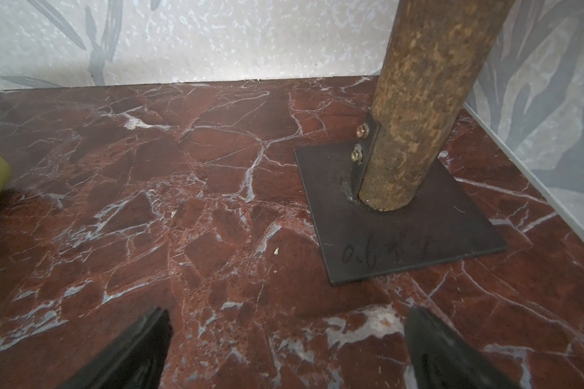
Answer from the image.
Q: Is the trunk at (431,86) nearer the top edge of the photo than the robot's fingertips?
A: yes
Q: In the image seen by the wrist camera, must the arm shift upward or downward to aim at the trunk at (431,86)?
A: up
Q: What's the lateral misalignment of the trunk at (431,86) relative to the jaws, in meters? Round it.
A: right 0.08
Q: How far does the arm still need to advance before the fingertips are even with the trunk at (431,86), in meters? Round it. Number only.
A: 0.08
